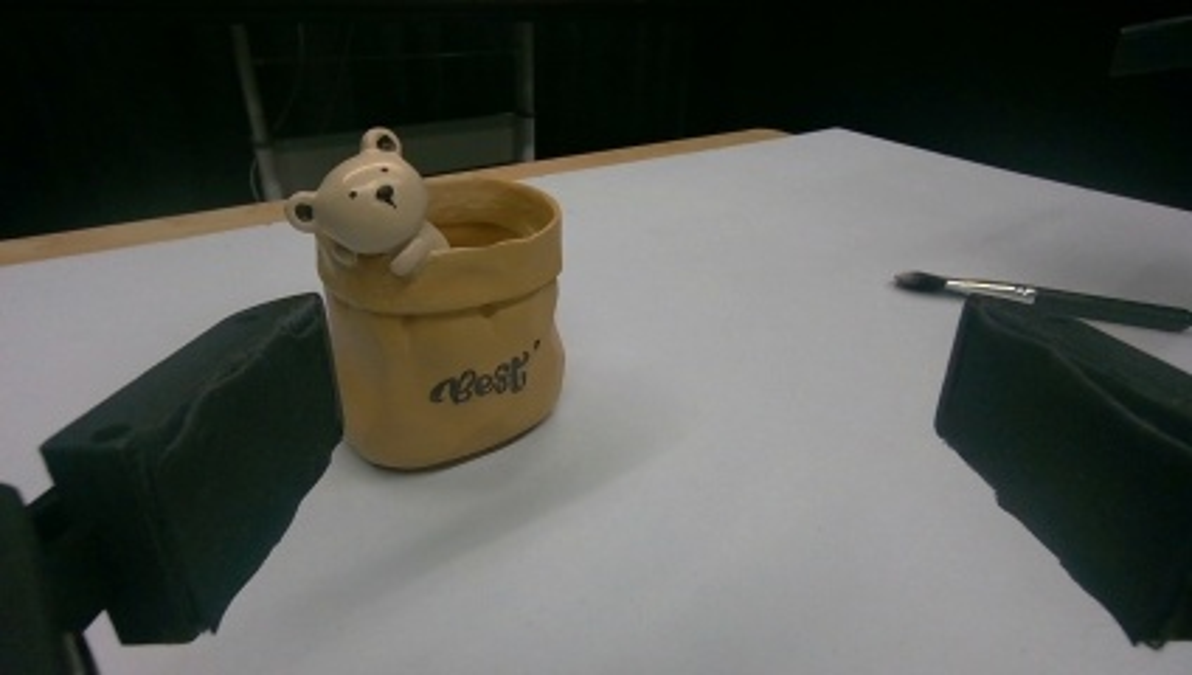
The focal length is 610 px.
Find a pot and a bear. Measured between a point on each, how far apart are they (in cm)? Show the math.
Pot: pixel (451, 338), depth ≈ 18.2 cm
Bear: pixel (369, 189), depth ≈ 15.1 cm
Difference across the image ≈ 3.9 cm
Depth difference = 18.2 - 15.1 = 3.1 cm
Straight-line distance = √(difference across the image² + depth difference²) = √(3.9² + 3.1²) = 5.0 cm
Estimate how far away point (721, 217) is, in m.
0.43
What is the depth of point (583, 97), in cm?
249.7
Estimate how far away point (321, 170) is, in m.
1.67
